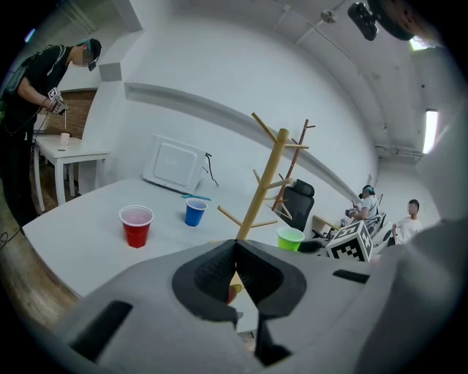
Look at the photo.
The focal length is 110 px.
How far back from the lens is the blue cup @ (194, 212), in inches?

I'd estimate 13.1 in.

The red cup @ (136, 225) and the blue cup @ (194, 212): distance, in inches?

That's roughly 7.1 in.

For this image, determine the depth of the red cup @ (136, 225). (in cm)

16.1 cm, roughly.

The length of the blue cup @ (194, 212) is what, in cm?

Maybe 9.5 cm.

